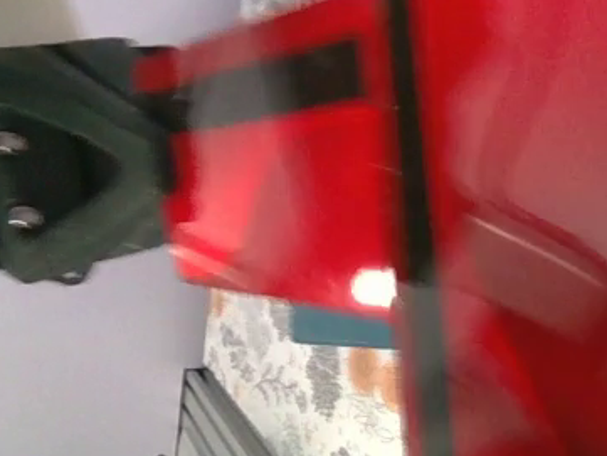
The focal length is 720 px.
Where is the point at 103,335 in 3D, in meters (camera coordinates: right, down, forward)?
(-0.222, 0.120, 0.803)

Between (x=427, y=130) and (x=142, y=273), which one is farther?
(x=142, y=273)

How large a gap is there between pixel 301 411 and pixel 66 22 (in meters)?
0.385

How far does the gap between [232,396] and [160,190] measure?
562 mm

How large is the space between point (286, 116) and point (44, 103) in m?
0.089

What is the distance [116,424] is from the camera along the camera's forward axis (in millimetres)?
829

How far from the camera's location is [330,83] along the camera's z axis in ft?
0.383

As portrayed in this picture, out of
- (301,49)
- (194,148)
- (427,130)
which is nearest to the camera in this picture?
(427,130)

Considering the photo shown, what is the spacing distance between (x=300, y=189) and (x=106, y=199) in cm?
7.3

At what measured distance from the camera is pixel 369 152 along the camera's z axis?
0.368 feet

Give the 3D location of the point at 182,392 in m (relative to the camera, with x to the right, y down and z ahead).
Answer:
(-0.143, 0.196, 0.850)

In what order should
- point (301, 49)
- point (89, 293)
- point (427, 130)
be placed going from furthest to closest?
point (89, 293)
point (301, 49)
point (427, 130)

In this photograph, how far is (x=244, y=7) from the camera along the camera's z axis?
2.425 ft

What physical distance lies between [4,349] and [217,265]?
0.682 m

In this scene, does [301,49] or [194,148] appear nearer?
[301,49]

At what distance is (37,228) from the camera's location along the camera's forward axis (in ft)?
0.684

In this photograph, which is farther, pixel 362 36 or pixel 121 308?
pixel 121 308

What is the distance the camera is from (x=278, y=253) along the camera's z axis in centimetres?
14.0

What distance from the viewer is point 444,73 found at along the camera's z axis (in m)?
0.095

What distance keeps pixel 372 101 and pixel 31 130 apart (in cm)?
13.0

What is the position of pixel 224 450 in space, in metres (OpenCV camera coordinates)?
(-0.078, 0.220, 0.703)

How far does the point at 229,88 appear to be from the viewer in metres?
0.142

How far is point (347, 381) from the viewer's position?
48.1cm
